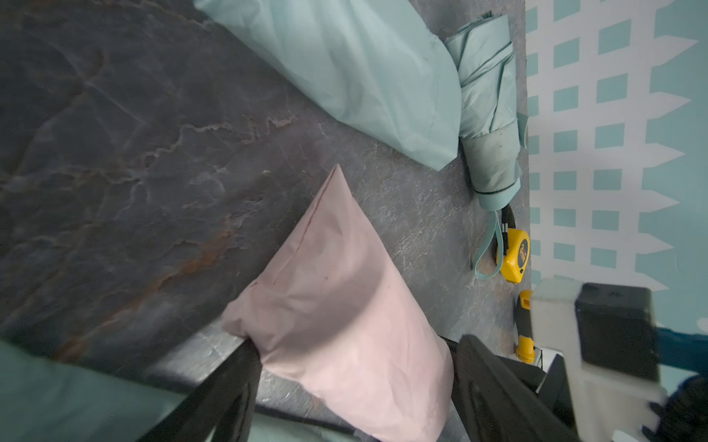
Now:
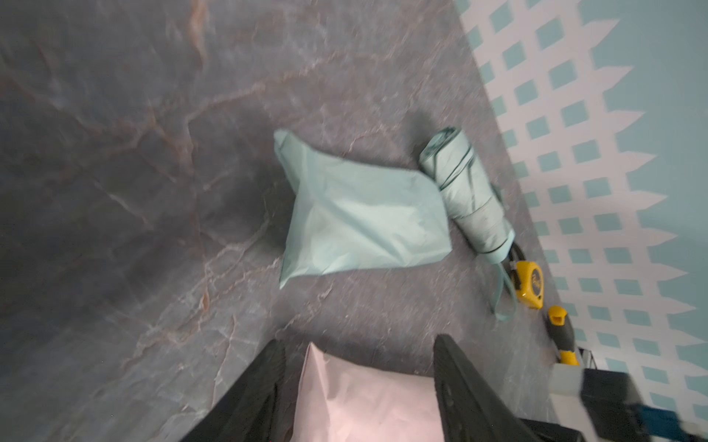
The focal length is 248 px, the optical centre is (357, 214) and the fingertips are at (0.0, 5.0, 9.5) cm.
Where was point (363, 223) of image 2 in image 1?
[367, 32]
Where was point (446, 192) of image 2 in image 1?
[466, 92]
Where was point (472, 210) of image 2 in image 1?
[489, 129]
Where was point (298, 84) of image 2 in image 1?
out of view
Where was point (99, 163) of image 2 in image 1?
out of view
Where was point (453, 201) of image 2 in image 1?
[470, 108]
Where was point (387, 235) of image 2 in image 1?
[389, 79]
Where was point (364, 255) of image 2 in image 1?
[355, 85]
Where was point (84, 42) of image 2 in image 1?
out of view
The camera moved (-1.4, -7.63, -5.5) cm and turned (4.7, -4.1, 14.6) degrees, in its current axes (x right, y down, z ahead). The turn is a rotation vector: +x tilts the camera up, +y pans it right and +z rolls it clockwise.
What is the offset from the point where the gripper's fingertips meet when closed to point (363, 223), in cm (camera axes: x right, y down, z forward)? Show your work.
Same point in image 1: (367, 32)
Lens distortion: small
Without the rotation = (367, 32) rotated by (-4.7, 4.1, -14.6) degrees = (342, 63)
Shift in y = 63 - 223 = -160 px
Pixels from centre = 63 - 214 = -151 px
Depth = (focal length * move down - pixels from centre * move ahead) / shift = (248 * (-7.63) - (-151) * (-5.5)) / (-160) = (-1892.24 - 830.5) / (-160) = -2722.74 / (-160) = 17.0 cm
Right of the camera = (x - centre x) * depth / focal length = (363 - 357) * 17.0 / 248 = 0.4 cm
Down from the camera = (y - centre y) * depth / focal length = (223 - 214) * 17.0 / 248 = 0.6 cm
Offset = (right, down, depth) - fingertips = (0.4, 0.6, 17.0) - (0.0, 5.0, 9.5) = (0.4, -4.4, 7.5) cm
Would closing now pinch that exact spot? no
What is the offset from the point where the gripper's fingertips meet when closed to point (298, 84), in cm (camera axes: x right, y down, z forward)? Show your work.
Same point in image 1: out of view, so can't triangulate
Depth: about 19.5 cm
Right of the camera: about -4.6 cm
Down from the camera: about -9.6 cm
Offset = (right, down, depth) - fingertips = (-4.6, -9.6, 19.5) - (0.0, 5.0, 9.5) = (-4.6, -14.6, 10.0) cm
Would closing now pinch that exact spot? no
